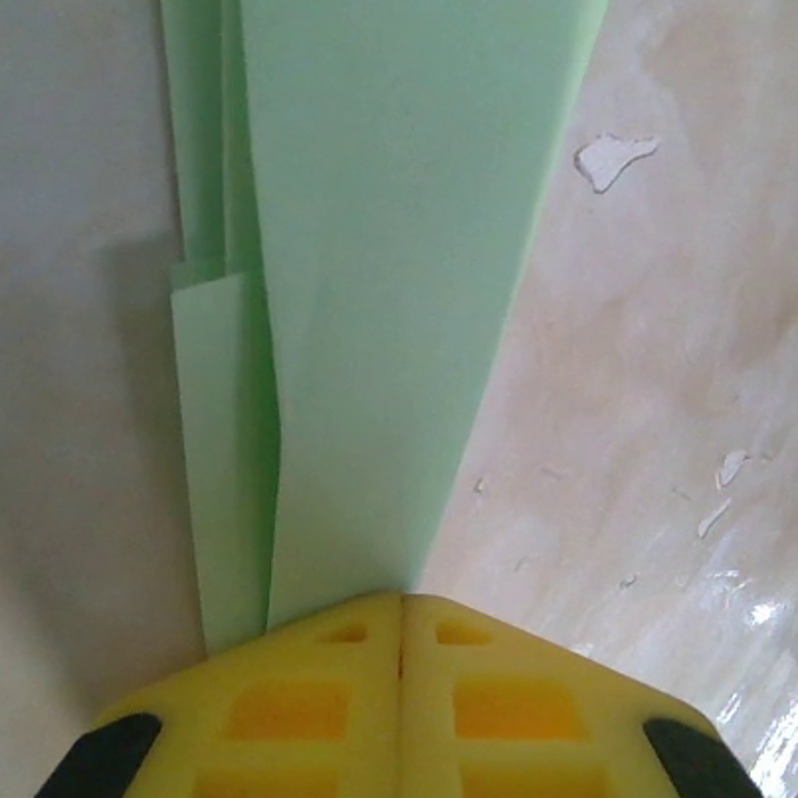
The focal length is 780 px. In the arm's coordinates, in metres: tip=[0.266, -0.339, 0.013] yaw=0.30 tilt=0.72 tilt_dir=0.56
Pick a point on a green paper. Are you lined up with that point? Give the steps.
Green paper: at (426, 2)
Going straight down, the gripper lands at: (393, 630)
Gap right in the image ≈ -0.001 m
Gap up in the image ≈ 0.069 m
Image right, in the arm's axes = (cos(yaw), sin(yaw)) = (cos(0.30), sin(0.30)) = (0.955, 0.296)
Image up, in the arm's axes = (-sin(yaw), cos(yaw)) = (-0.296, 0.955)
Move = gap right · image right + gap up · image up = -0.001 · (0.955, 0.296) + 0.069 · (-0.296, 0.955) = (-0.021, 0.066) m
Goal = tip + move = (0.266, -0.339) + (-0.021, 0.066) = (0.245, -0.273) m
Length of the move = √((-0.021)² + 0.066²) = 0.069 m
Lined up (within 0.02 m)? 0.069 ≥ 0.02, so no
